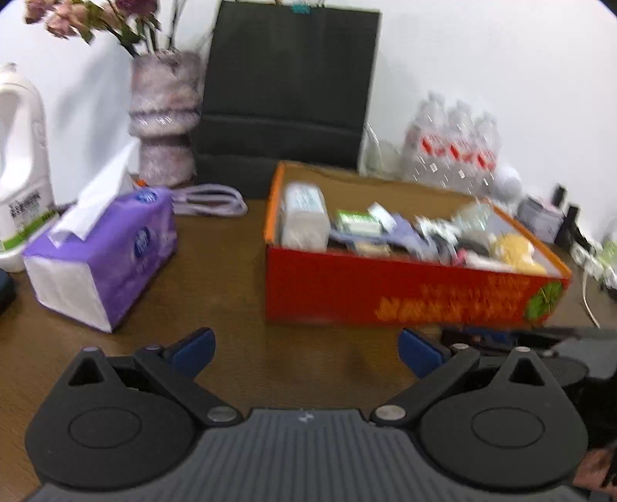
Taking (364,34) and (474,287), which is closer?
(474,287)

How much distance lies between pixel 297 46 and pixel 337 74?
7.5 centimetres

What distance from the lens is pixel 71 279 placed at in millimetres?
155

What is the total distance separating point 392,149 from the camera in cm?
50.9

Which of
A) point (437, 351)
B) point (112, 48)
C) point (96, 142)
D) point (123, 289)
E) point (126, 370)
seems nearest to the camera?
point (126, 370)

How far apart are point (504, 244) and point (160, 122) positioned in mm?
522

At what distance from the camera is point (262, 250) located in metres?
0.317

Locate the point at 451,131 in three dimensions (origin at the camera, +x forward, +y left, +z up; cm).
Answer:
(45.8, -27.2, 24.1)

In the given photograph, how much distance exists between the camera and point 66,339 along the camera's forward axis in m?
0.164

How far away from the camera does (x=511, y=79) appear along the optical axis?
0.407 meters

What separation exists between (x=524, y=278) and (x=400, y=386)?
0.152 m

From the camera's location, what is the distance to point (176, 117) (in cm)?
38.9

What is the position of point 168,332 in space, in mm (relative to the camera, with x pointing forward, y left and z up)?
(199, 107, -56)

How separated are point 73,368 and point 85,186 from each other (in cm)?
72.4

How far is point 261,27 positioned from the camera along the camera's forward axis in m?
0.321

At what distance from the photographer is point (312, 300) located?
0.209 metres

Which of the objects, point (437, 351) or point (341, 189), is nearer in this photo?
point (437, 351)

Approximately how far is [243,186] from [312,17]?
292 millimetres

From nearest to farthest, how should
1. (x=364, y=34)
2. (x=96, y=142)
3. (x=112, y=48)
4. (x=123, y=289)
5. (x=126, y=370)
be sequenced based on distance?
(x=126, y=370) < (x=123, y=289) < (x=364, y=34) < (x=112, y=48) < (x=96, y=142)

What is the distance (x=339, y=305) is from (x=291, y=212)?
100mm

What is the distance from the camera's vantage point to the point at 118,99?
1.494ft

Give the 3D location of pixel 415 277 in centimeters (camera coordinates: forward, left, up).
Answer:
(20.0, -7.9, -1.3)
